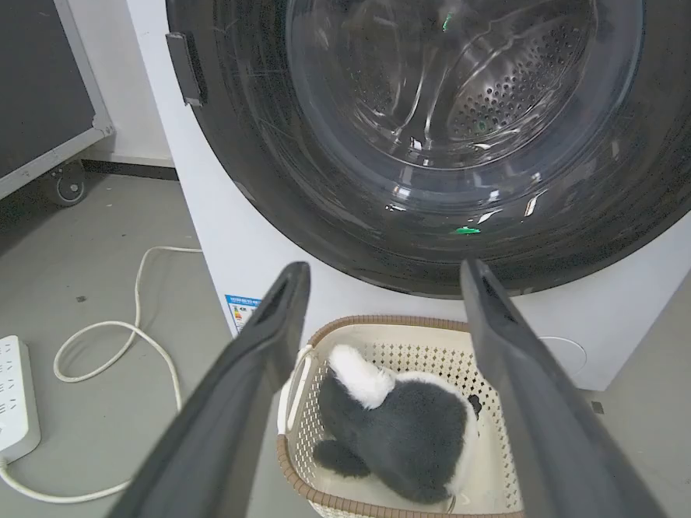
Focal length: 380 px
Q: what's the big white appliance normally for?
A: washing clothes
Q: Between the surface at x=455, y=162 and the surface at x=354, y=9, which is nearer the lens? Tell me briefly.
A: Should be the surface at x=354, y=9.
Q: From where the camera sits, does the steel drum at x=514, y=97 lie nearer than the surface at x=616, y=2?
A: no
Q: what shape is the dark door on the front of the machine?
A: round
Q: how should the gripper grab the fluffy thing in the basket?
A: gently, with a soft grip
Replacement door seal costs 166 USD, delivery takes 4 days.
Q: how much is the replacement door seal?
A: 166 USD
